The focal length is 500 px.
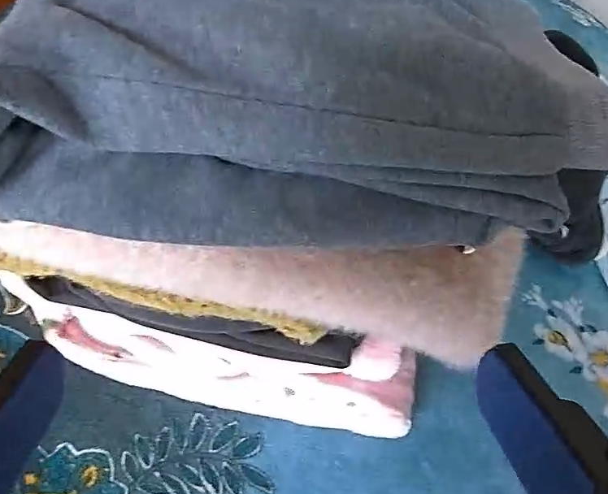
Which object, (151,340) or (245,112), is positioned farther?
(151,340)

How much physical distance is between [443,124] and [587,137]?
6.8 centimetres

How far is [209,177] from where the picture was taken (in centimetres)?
16.4

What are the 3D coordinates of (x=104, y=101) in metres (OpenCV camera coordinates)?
(-0.063, -0.046, 0.145)

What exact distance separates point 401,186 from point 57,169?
11.9cm

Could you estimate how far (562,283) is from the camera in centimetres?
48.0

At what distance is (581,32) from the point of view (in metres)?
1.022

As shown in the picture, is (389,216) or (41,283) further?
(41,283)

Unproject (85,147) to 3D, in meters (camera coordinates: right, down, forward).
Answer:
(-0.072, -0.032, 0.151)

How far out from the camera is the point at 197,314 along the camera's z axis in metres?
0.264

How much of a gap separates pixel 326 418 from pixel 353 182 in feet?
0.644

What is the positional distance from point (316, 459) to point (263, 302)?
0.514 feet

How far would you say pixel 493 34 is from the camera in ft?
0.634

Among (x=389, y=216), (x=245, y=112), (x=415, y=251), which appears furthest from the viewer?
(x=415, y=251)

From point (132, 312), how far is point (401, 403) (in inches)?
7.02

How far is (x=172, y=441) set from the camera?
289 mm

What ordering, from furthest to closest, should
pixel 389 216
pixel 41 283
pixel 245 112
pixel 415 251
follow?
pixel 41 283 > pixel 415 251 > pixel 389 216 > pixel 245 112

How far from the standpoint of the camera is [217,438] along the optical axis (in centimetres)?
29.9

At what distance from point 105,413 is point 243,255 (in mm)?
170

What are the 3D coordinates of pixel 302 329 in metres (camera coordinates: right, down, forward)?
(0.000, 0.040, 0.238)

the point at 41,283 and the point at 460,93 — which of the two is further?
the point at 41,283

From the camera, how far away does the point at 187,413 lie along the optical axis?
304 millimetres

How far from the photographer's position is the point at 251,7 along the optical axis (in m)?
0.162
